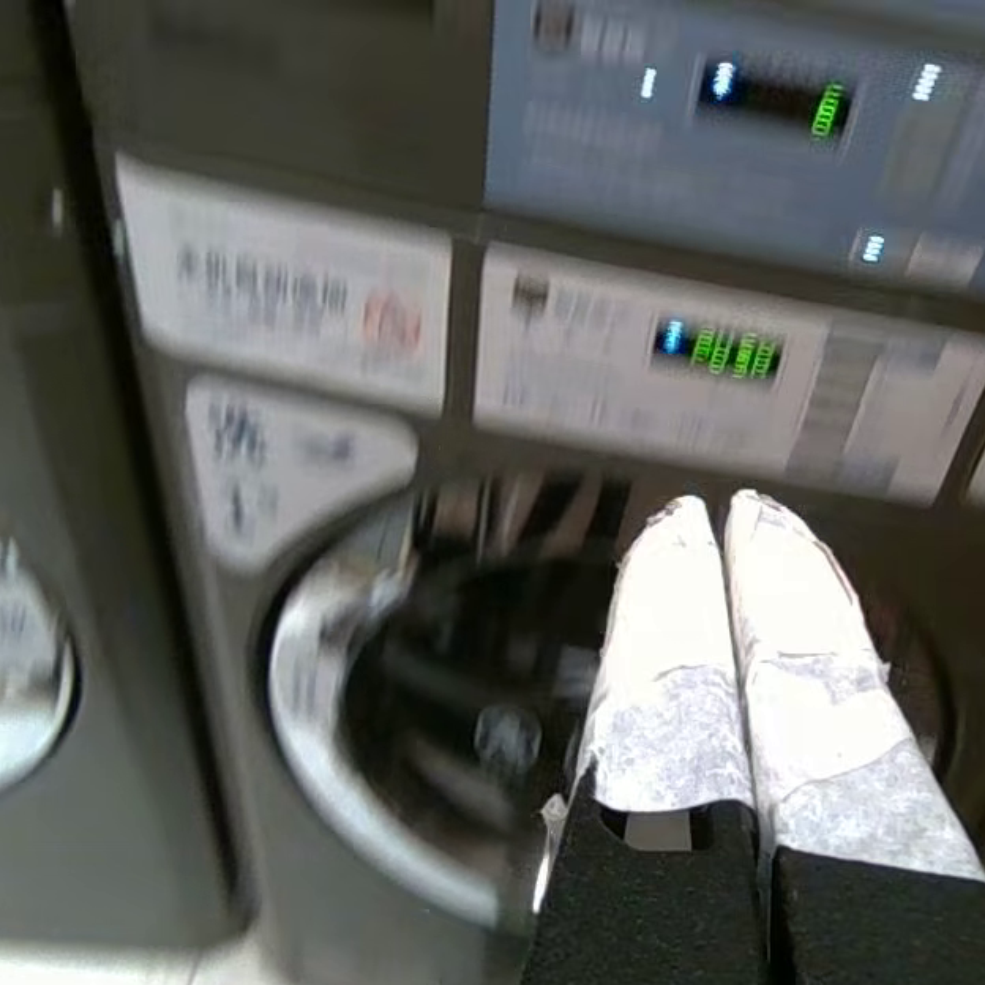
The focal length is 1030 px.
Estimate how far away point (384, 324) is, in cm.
57.5
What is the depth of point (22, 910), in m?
1.12
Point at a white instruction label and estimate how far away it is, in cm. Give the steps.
Position in the image: (291, 289)
Endpoints: (130, 250), (446, 326)
Size in pixels = √((446 - 130)² + (326 - 250)²) = 325 px
Actual size ≈ 18.4 cm
Distance = focal length × actual size / size in pixels = 1030 × 18.4 / 325 = 58.3 cm
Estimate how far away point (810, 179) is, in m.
0.49
